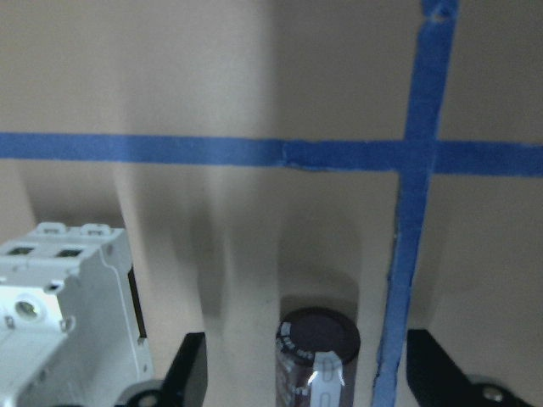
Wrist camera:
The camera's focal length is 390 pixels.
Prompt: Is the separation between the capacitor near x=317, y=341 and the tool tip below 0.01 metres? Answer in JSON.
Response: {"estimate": false}

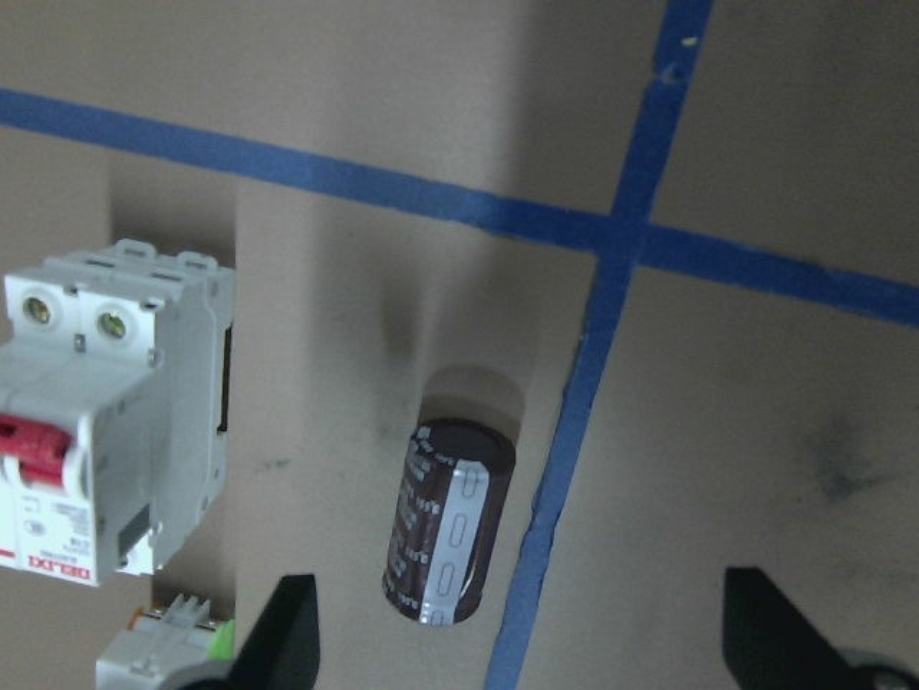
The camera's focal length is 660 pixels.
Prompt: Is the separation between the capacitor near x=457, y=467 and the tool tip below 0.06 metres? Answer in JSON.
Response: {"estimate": true}

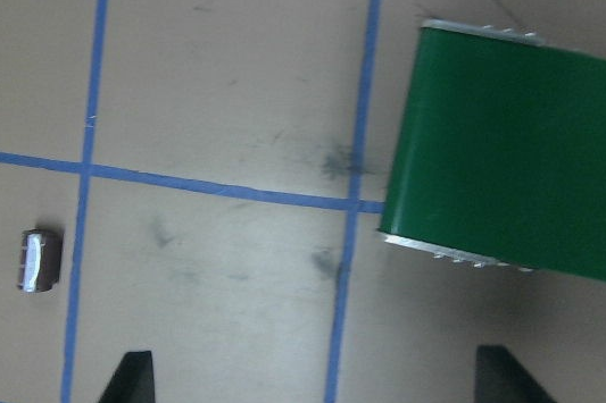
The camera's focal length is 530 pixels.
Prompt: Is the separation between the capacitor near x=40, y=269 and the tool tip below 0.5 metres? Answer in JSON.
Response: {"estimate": true}

